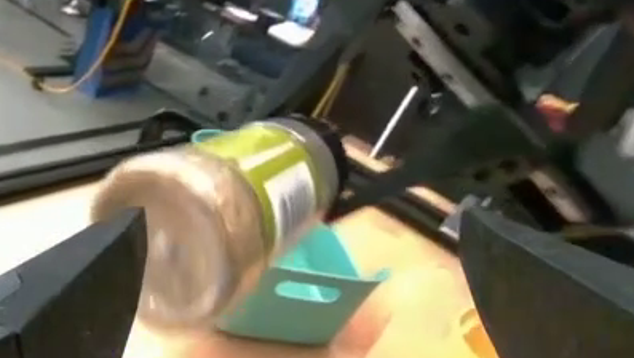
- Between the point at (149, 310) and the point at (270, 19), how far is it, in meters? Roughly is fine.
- About 2.14 m.
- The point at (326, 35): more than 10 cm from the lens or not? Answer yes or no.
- Yes.
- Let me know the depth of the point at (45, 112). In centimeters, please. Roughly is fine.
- About 242 cm.
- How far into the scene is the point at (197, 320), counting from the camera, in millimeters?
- About 121 mm.
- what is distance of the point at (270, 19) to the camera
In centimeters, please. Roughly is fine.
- About 214 cm.
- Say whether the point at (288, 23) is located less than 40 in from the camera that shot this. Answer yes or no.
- No.
